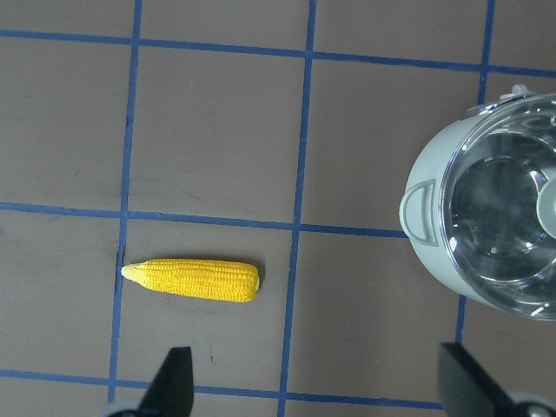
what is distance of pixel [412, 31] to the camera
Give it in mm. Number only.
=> 551
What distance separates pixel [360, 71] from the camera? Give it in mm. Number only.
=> 552
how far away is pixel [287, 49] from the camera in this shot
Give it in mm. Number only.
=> 552
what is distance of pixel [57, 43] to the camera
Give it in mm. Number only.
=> 551
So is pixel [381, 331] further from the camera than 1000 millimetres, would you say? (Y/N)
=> N
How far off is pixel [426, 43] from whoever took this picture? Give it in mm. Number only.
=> 551
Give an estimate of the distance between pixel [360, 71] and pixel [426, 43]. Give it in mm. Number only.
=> 98
